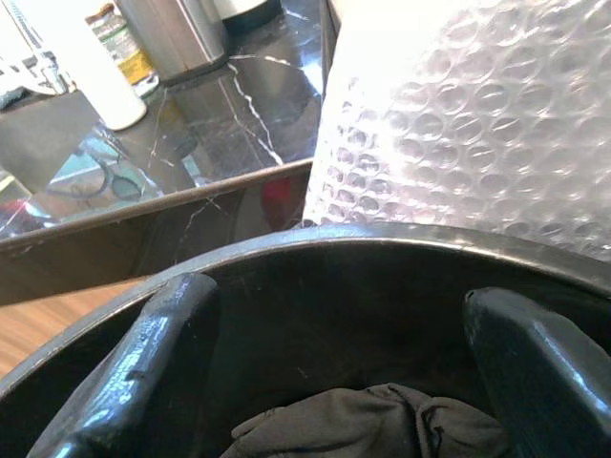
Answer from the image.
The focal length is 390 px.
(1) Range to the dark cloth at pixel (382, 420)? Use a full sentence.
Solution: Looking through the camera, the dark cloth at pixel (382, 420) is about 20.4 cm away.
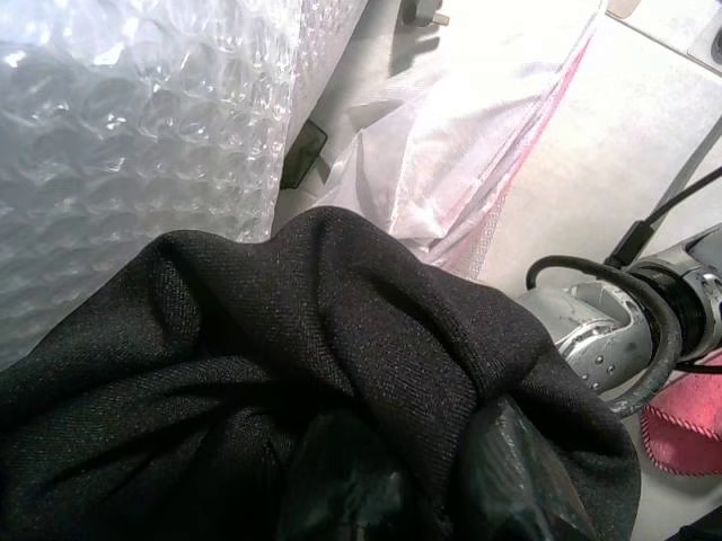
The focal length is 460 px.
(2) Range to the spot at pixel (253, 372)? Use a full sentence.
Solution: Looking through the camera, the spot at pixel (253, 372) is about 7.4 cm away.
